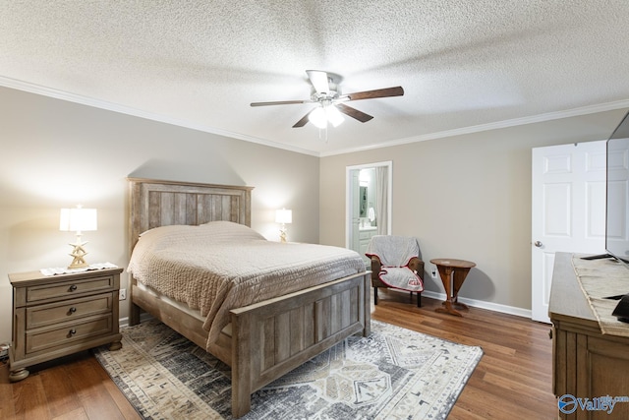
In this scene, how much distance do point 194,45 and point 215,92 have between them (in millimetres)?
780

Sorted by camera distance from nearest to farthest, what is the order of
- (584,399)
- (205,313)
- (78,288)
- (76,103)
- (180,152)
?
(584,399)
(205,313)
(78,288)
(76,103)
(180,152)

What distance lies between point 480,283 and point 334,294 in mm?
2388

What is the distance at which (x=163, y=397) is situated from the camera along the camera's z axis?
6.18 ft

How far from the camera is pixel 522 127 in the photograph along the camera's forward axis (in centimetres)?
340

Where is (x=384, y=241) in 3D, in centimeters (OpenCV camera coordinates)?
(107, 48, 428)

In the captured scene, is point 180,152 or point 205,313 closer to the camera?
point 205,313

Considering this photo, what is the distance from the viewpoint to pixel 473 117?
132 inches

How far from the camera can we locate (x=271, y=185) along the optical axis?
4.60 m

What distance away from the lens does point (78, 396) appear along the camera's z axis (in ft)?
6.28

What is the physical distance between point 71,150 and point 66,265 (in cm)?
112

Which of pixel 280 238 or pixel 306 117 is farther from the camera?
pixel 280 238

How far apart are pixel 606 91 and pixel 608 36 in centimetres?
118

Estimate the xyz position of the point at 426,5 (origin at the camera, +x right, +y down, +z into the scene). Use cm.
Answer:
(61, -112, 154)

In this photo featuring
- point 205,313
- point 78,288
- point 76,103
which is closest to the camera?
point 205,313

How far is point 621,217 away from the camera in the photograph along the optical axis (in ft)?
5.21

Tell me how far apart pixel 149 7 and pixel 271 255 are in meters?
1.85

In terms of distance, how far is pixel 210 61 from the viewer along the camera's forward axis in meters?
2.13

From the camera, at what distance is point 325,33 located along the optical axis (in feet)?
5.83

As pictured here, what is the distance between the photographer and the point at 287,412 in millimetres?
1758

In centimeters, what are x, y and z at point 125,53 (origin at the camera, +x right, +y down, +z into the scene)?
(-137, -113, 203)

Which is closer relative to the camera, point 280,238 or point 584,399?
point 584,399

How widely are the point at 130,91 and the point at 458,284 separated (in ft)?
13.8
